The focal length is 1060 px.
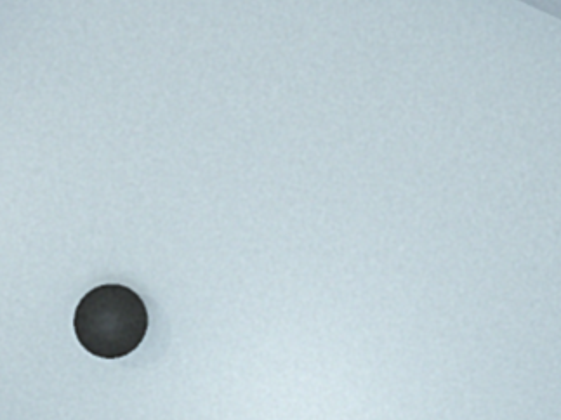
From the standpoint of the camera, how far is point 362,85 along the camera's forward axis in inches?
25.46

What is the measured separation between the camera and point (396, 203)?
2.088 ft

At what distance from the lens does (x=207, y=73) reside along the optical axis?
2.137ft

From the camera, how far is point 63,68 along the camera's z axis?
0.655 metres

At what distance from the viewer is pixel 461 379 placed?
24.47 inches

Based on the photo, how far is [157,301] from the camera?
0.634m
